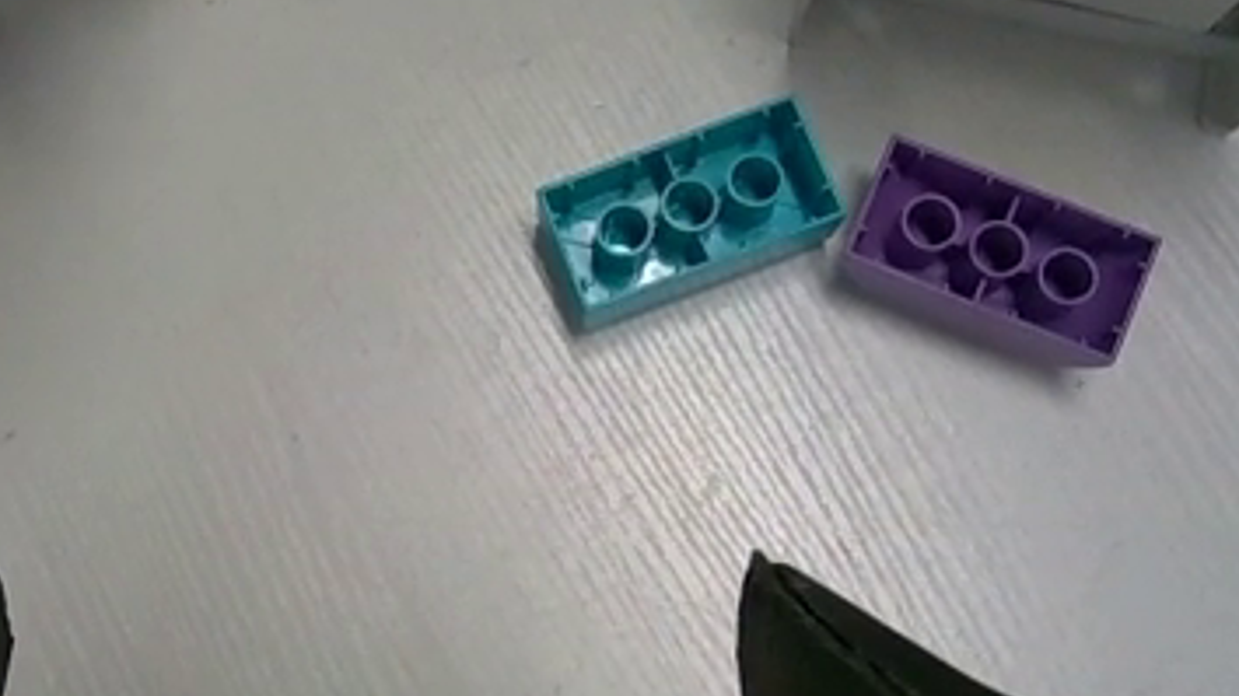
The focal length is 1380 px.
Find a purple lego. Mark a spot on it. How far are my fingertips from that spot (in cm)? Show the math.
Where the fingertips would meet: at (370, 593), depth ≈ 14.9 cm
Purple lego: at (967, 246), depth ≈ 30.9 cm
Ahead = object depth - fingertip depth = 30.9 - 14.9 = 16.0 cm
Right of the fingertips ≈ 12.8 cm
Down from the fingertips ≈ -6.0 cm
Straight-line distance = √(ahead² + right² + down²) = √(16.0² + 12.8² + (-6.0)²) = 21.4 cm
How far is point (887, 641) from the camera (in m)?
0.119
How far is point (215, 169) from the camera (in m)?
0.348
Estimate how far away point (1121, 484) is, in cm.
31.7
